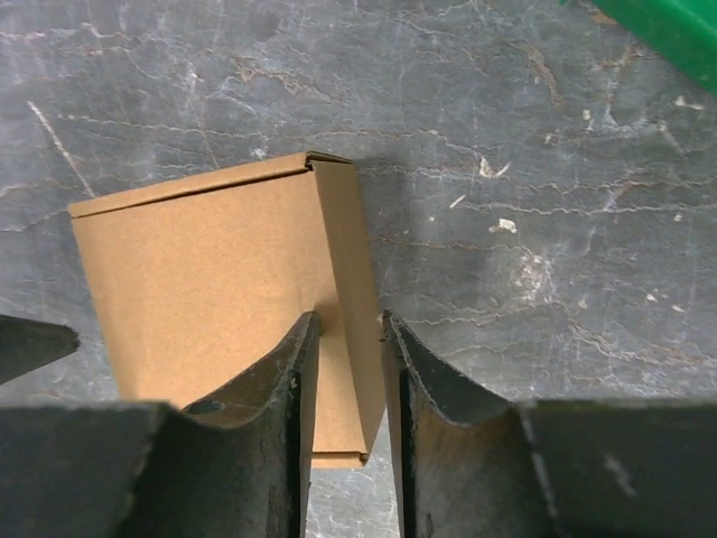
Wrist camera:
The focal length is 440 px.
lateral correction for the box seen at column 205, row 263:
left
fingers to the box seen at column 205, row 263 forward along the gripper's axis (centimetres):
2.1
